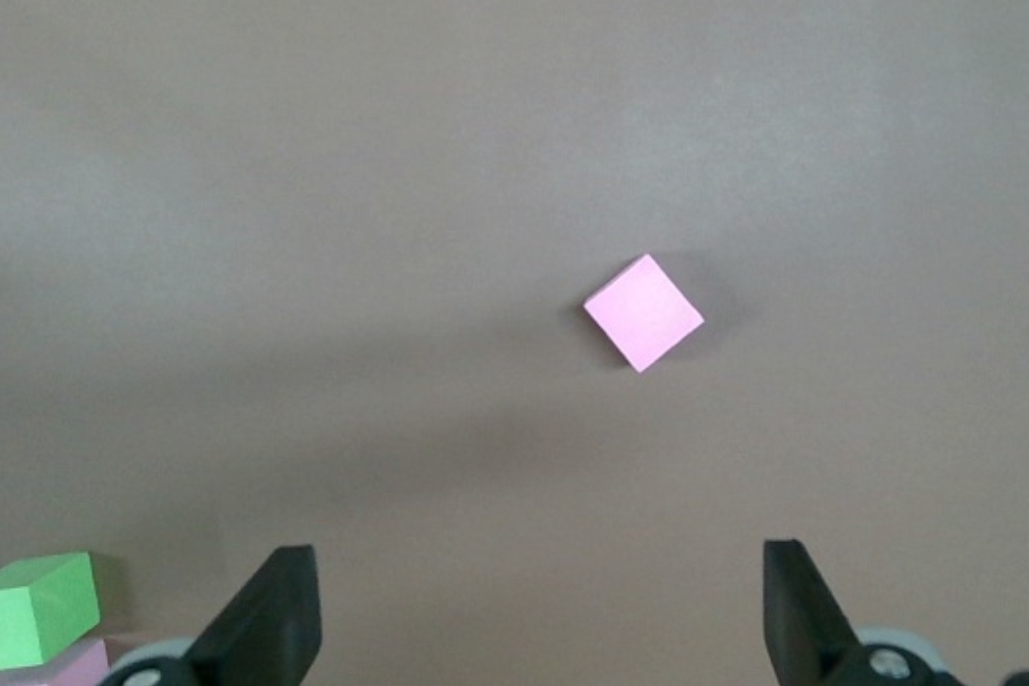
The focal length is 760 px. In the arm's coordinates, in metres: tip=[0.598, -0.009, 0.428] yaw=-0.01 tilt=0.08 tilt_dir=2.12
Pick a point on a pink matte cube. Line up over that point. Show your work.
Pink matte cube: at (638, 307)
Going straight down, the gripper lands at: (598, 325)
Offset right in the picture ≈ 0.031 m
Offset up in the picture ≈ 0.019 m
Picture right, in the arm's axes = (cos(yaw), sin(yaw)) = (cos(-0.01), sin(-0.01)) = (1.000, -0.010)
Picture up, in the arm's axes = (-sin(yaw), cos(yaw)) = (0.010, 1.000)
Move = offset right × picture right + offset up × picture up = 0.031 × (1.000, -0.010) + 0.019 × (0.010, 1.000) = (0.031, 0.019) m
Target = tip + move = (0.598, -0.009) + (0.031, 0.019) = (0.629, 0.010) m
Distance to move = √(0.031² + 0.019²) = 0.036 m
Already lined up (within 0.02 m)? 0.036 ≥ 0.02, so no
